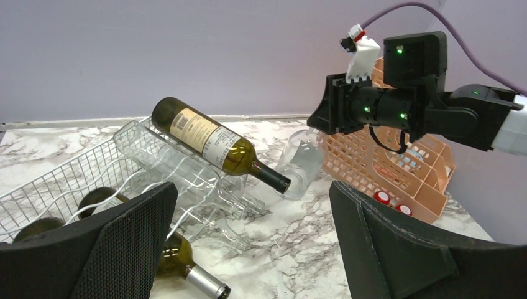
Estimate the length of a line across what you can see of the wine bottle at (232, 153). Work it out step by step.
True size: about 29.3 cm
Endpoints: (156, 104), (286, 188)
Apparent size = sqrt((286 - 156)^2 + (188 - 104)^2) = 155 px
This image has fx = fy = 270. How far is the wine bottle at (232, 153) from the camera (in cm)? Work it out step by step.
Distance = focal length * true size / apparent size = 270 * 29.3 / 155 = 51.0 cm
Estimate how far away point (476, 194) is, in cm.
75.9
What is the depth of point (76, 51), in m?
0.583
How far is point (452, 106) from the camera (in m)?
0.319
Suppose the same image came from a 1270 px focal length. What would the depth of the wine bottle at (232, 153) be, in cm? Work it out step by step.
Distance = focal length * true size / apparent size = 1270 * 29.3 / 155 = 240.1 cm
